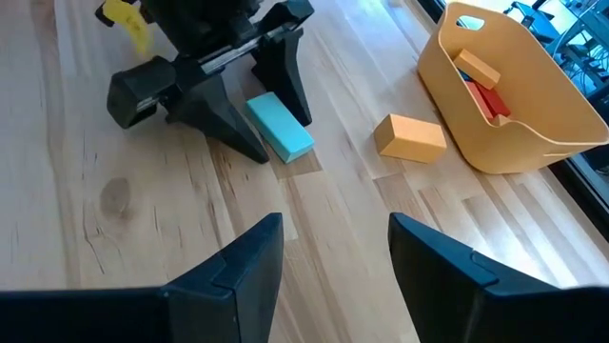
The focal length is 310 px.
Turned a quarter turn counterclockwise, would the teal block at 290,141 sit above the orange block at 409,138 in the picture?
No.
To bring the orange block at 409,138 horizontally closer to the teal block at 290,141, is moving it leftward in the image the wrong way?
No.
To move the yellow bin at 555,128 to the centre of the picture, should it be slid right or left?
Left.
